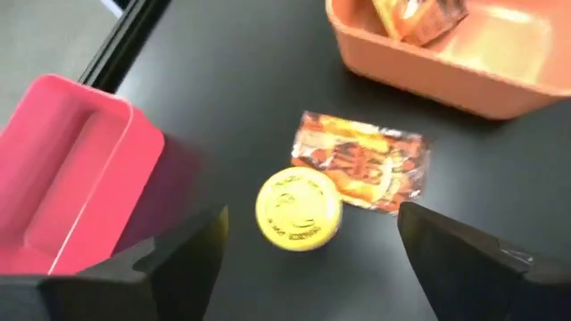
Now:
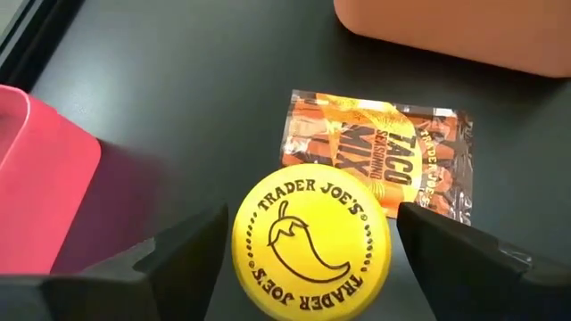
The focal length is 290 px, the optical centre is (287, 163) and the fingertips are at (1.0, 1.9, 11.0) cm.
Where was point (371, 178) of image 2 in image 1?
[352, 179]
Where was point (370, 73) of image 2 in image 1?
[363, 102]
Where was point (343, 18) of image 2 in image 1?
[345, 62]
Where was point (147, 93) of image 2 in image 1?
[198, 99]
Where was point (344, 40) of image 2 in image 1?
[347, 75]
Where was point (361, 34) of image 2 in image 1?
[360, 74]
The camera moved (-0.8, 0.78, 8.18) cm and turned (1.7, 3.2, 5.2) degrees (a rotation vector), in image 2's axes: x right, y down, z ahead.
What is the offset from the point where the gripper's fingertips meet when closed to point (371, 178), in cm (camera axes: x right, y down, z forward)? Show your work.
Same point in image 1: (352, 179)
Lens distortion: small
Corrected for the turn = (352, 179) rotated by (-1.7, -3.2, -5.2) degrees = (337, 182)
Shift in x = 337 - 371 = -34 px
Pixels from centre = 337 - 287 = 50 px
Depth = (focal length × move right - pixels from centre × move ahead) / shift = (290 × (-0.8) - 50 × 8.18) / (-34) = (-232 - 409) / (-34) = -641 / (-34) = 18.9 cm
Right of the camera = (x - centre x) × depth / focal length = (371 - 287) × 18.9 / 290 = 5.5 cm
Down from the camera = (y - centre y) × depth / focal length = (178 - 163) × 18.9 / 290 = 1.0 cm
From the fingertips = (right, down, depth) - fingertips = (5.5, 1.0, 18.9) - (1.0, 1.9, 11.0) = (4.5, -0.9, 7.9) cm
Between the fingers? no
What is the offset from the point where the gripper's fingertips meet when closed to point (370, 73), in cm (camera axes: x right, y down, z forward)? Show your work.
Same point in image 1: (363, 102)
Lens distortion: small
Corrected for the turn = (363, 102) rotated by (-1.7, -3.2, -5.2) degrees = (340, 106)
Shift in y = 106 - 73 = 33 px
Pixels from centre = 106 - 163 = -57 px
Depth = (focal length × move down - pixels from centre × move ahead) / shift = (290 × 0.78 - (-57) × 8.18) / 33 = (226.2 - (-466.26)) / 33 = 692.46 / 33 = 21.0 cm
Right of the camera = (x - centre x) × depth / focal length = (370 - 287) × 21.0 / 290 = 6.0 cm
Down from the camera = (y - centre y) × depth / focal length = (73 - 163) × 21.0 / 290 = -6.5 cm
From the fingertips = (right, down, depth) - fingertips = (6.0, -6.5, 21.0) - (1.0, 1.9, 11.0) = (5.0, -8.4, 10.0) cm
Between the fingers? no
